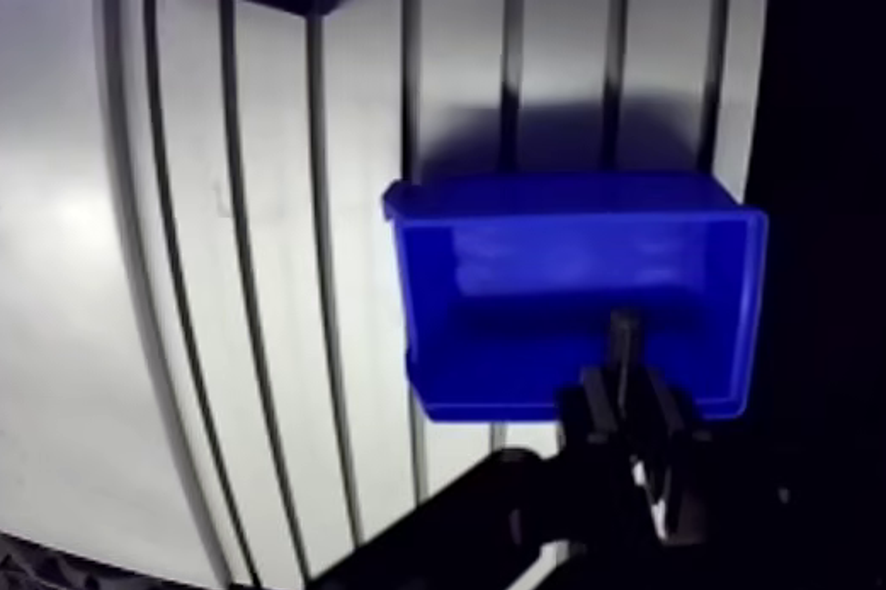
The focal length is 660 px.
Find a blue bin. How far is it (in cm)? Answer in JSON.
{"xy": [534, 249], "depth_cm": 34.1}
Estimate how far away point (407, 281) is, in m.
0.319
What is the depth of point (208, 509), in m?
0.457
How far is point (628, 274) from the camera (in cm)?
34.5
